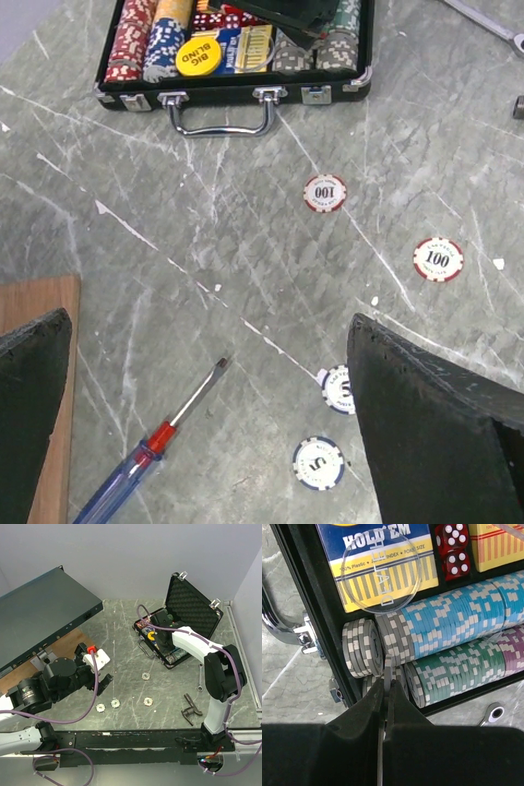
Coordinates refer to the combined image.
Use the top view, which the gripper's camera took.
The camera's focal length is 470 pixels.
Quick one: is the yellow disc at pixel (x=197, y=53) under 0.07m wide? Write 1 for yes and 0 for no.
1
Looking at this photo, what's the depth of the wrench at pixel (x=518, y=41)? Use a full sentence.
From where the picture was taken, the wrench at pixel (x=518, y=41) is about 0.448m away.
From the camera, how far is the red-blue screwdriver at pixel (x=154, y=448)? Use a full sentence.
From the lens, the red-blue screwdriver at pixel (x=154, y=448) is about 0.396m away.
